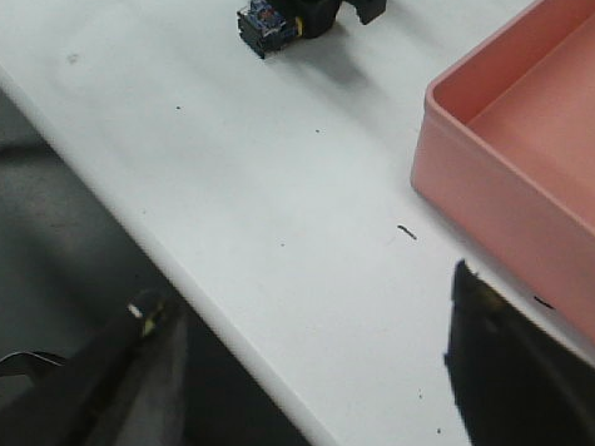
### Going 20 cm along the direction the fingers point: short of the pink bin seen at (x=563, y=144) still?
Yep

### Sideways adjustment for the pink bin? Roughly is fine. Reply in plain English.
Close to 19 cm to the right.

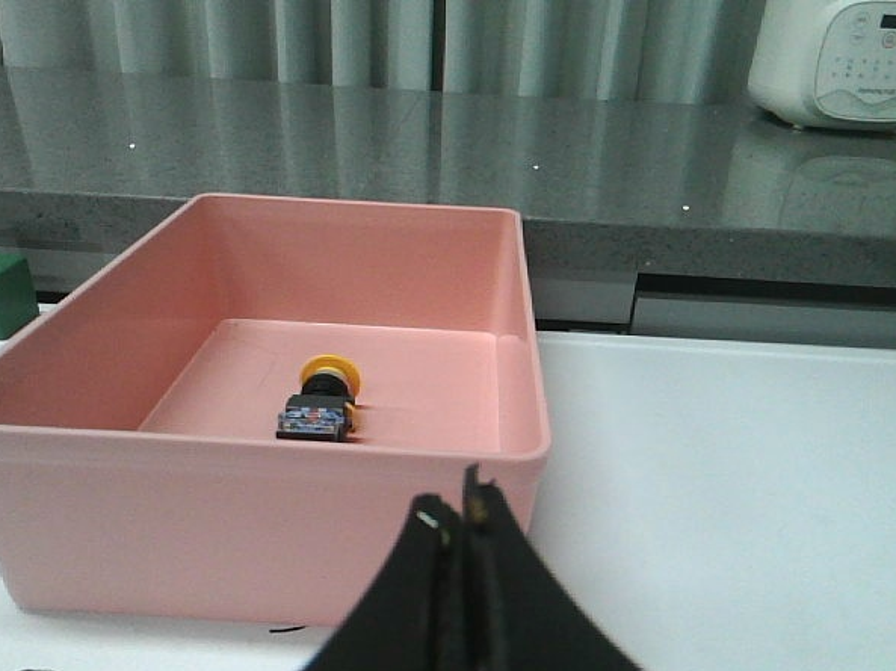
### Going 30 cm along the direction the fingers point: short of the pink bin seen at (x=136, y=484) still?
Nope

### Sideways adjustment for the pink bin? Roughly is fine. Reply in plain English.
Close to 12 cm to the left.

